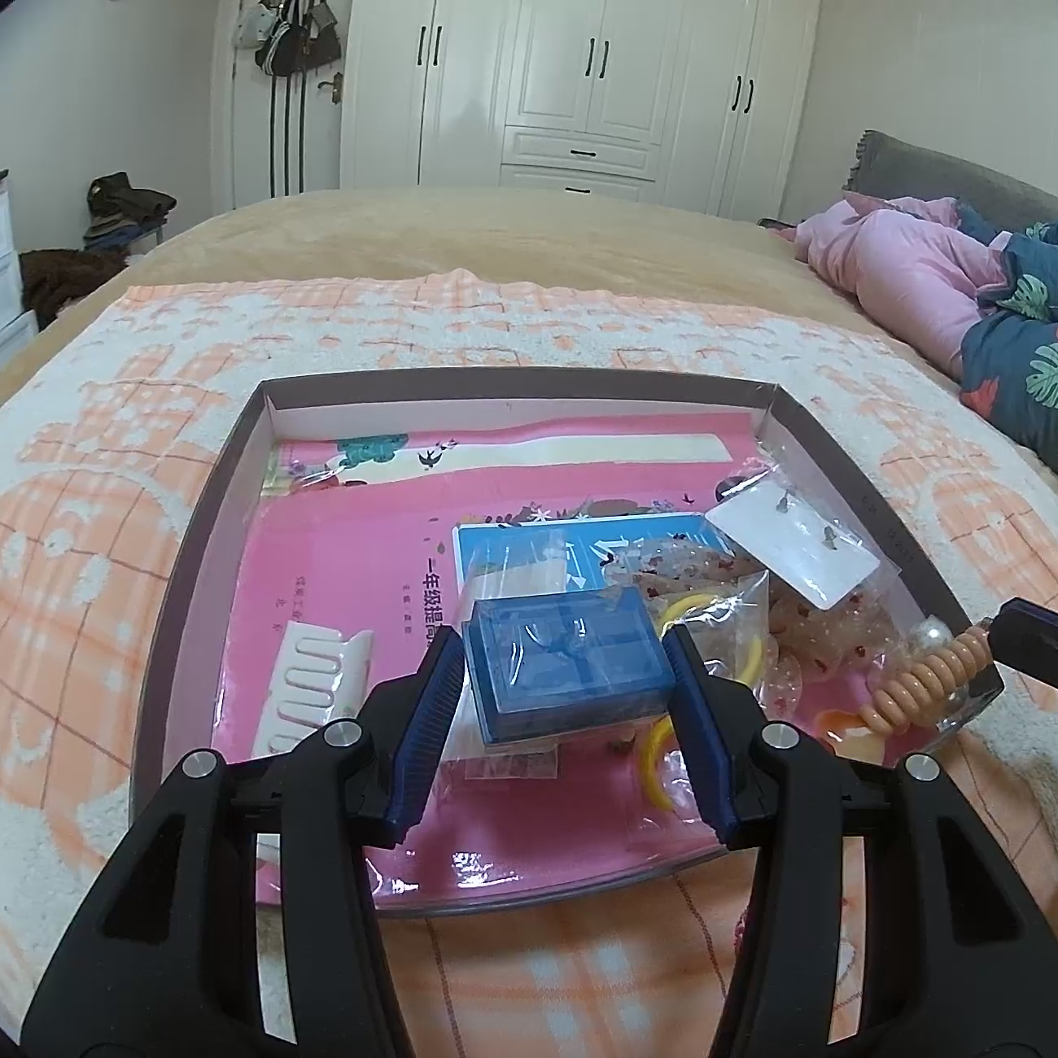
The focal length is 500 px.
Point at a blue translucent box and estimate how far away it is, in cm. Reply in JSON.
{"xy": [566, 664], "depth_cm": 10.1}
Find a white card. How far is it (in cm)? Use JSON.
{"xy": [791, 540], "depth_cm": 17.2}
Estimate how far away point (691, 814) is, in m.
0.133
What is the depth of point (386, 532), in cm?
20.6
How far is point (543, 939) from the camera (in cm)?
10.3
